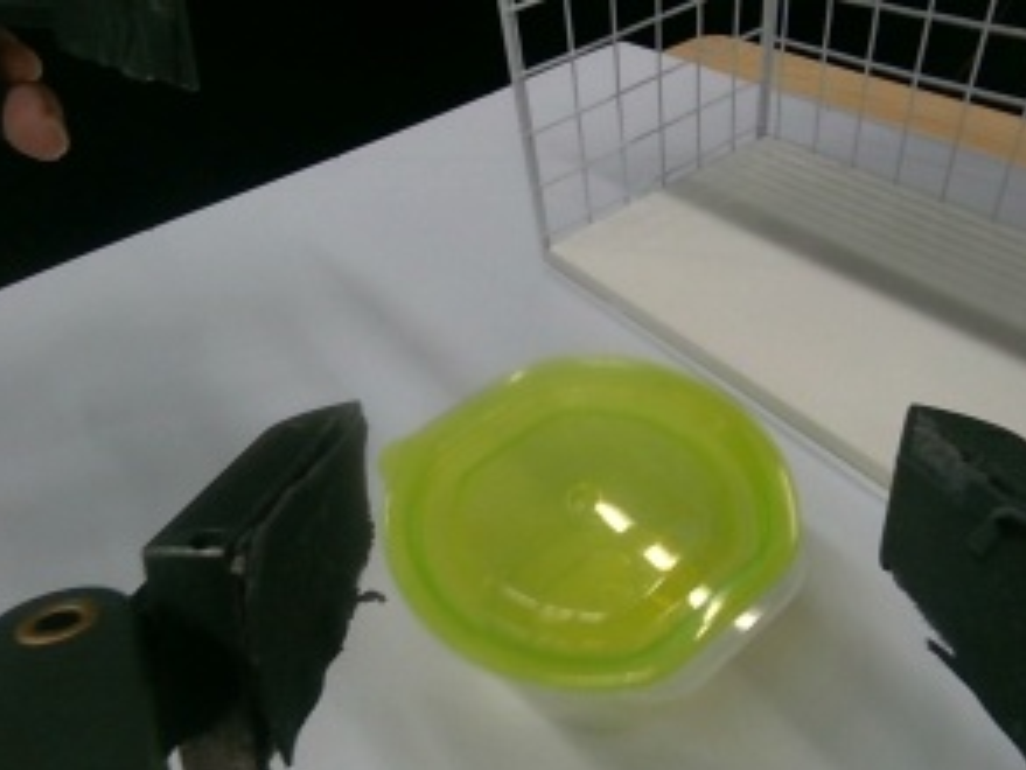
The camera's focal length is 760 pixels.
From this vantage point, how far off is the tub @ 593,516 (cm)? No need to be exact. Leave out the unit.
21

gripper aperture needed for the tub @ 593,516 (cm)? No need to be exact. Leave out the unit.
10

